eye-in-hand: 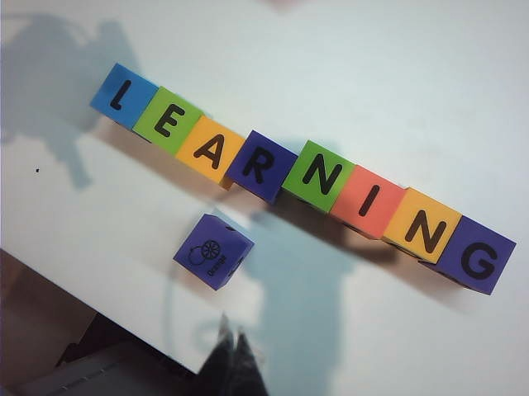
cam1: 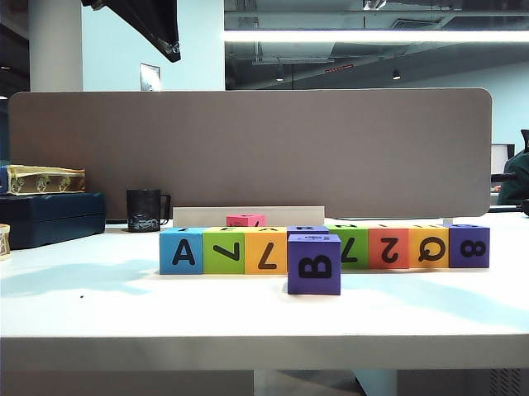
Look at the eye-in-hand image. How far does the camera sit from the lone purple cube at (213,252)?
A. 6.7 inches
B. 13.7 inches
B. 13.7 inches
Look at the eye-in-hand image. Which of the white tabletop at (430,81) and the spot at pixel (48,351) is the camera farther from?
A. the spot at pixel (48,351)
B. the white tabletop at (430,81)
A. the spot at pixel (48,351)
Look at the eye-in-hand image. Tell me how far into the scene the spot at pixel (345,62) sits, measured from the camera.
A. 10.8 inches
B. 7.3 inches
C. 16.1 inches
C. 16.1 inches
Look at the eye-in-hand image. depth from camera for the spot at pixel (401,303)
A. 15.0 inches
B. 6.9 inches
A. 15.0 inches
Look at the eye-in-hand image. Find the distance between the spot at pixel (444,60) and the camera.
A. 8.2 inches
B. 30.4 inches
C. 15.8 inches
C. 15.8 inches
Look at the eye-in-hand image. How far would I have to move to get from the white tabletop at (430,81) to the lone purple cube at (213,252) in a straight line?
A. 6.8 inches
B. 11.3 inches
B. 11.3 inches
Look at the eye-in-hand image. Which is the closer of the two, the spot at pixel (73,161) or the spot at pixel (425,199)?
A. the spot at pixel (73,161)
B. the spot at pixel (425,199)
B. the spot at pixel (425,199)
